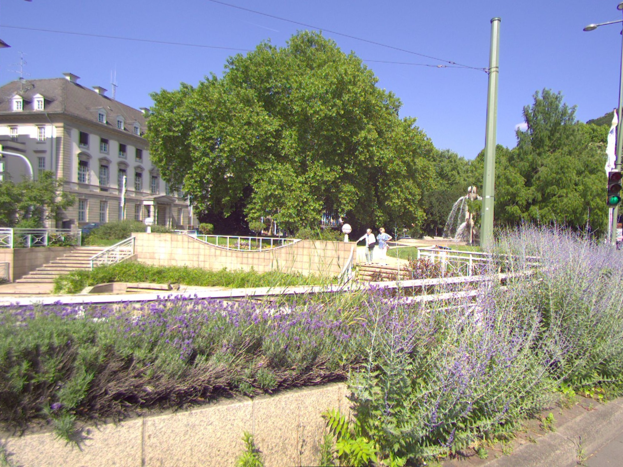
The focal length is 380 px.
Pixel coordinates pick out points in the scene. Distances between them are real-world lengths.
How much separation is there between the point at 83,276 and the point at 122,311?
2.25 meters

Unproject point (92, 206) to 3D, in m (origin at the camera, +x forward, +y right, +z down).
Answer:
(52.91, -28.97, -3.45)

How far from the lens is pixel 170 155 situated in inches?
1578

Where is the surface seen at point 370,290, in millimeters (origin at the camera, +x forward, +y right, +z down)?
(7121, 1119, 1019)

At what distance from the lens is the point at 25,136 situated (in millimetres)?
49705

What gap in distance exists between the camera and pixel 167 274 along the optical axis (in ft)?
60.2

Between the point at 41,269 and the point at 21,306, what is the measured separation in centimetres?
415

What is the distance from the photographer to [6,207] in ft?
65.7

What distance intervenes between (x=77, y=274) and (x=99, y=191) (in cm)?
4208

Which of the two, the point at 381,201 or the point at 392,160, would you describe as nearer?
the point at 392,160

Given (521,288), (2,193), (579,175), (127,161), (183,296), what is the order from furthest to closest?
(127,161), (579,175), (2,193), (183,296), (521,288)

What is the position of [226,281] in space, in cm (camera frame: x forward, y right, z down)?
(1778, -384, 213)

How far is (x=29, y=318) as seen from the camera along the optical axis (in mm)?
15105

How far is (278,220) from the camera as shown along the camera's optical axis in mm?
28946

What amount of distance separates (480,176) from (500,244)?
3.98 metres

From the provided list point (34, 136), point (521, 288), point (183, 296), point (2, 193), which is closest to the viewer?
point (521, 288)

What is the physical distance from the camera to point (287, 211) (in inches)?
1130

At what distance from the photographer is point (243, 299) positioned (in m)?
16.2

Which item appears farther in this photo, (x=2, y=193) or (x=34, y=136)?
(x=34, y=136)

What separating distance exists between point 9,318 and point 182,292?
6355 mm

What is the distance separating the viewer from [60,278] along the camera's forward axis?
16291mm

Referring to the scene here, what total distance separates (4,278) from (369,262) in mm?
16536

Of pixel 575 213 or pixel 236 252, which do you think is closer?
pixel 236 252
